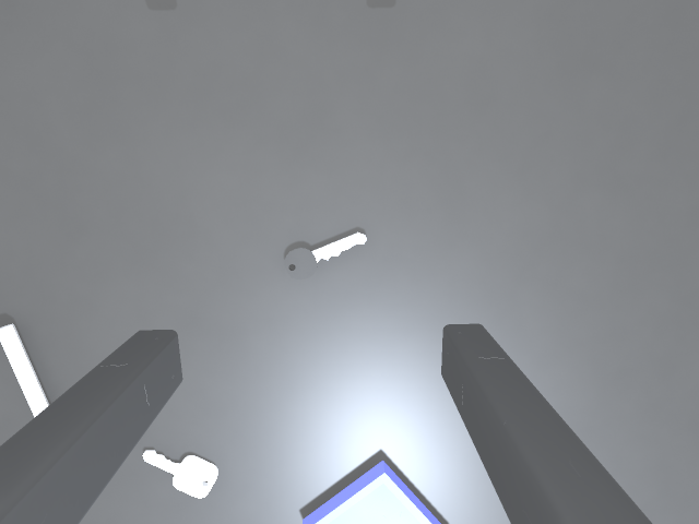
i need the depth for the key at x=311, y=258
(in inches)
10 in
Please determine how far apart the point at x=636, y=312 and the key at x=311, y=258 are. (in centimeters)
20 cm
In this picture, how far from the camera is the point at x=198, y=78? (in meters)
0.24 m
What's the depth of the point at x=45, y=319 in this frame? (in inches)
10 in
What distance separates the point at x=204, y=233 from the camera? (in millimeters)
253 mm
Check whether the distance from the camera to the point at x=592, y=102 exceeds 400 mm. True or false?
false
